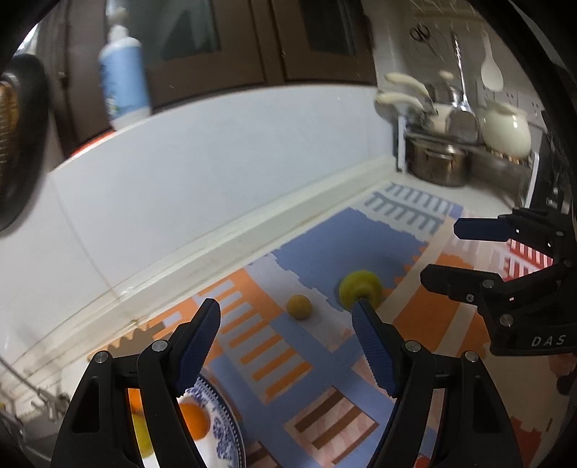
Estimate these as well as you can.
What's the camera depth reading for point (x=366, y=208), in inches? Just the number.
16.2

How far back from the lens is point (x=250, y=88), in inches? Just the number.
12.3

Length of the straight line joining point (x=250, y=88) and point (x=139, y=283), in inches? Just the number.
14.3

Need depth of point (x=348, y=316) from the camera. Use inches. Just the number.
9.2

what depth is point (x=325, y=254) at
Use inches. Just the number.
12.8

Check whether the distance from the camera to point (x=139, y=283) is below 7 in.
No

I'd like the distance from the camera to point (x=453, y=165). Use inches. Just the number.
16.1

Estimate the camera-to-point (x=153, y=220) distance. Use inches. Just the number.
9.9

